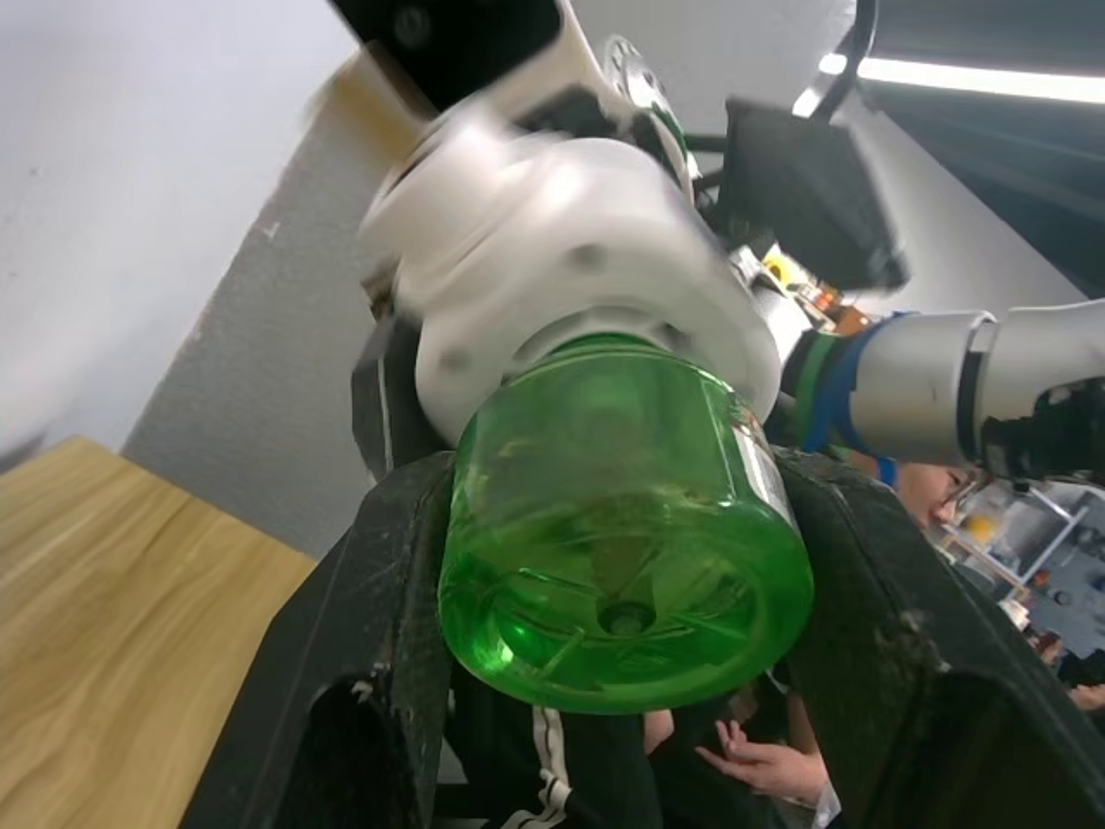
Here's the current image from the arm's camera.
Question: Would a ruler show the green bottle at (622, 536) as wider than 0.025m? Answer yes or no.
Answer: Yes.

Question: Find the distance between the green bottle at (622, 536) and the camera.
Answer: 0.072m.

